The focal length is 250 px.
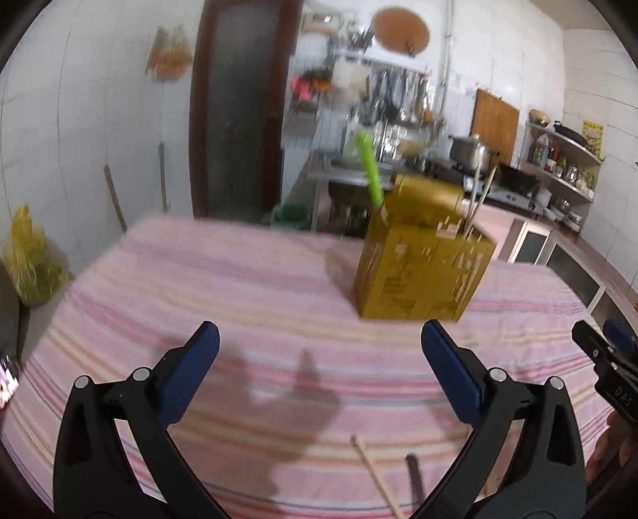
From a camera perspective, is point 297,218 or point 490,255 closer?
point 490,255

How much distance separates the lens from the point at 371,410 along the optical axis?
0.194 metres

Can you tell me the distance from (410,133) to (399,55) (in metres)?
0.512

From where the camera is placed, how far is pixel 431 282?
26.6 centimetres

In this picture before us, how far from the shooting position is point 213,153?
1.420 metres

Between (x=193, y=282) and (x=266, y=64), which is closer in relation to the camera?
(x=193, y=282)

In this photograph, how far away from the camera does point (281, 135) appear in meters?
1.367

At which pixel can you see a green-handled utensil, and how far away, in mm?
[371,168], 240 mm

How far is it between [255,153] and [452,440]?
63.11 inches

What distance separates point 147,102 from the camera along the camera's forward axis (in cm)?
103.6

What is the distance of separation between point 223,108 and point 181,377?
1.631 metres

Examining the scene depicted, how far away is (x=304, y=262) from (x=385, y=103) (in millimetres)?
1199

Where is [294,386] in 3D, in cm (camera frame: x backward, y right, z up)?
(-20.9, -2.3, -12.5)

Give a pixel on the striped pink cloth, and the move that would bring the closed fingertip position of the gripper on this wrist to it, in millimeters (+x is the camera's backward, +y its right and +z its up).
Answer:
(199, 288), offset (-167, -157, -10)

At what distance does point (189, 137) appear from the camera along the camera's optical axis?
133.7cm

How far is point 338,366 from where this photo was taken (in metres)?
0.234

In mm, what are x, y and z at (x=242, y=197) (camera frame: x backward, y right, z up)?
(-1593, -522, 386)

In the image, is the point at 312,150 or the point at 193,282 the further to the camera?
the point at 312,150

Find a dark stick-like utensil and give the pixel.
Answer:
[415, 477]

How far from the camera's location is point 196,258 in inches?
13.67
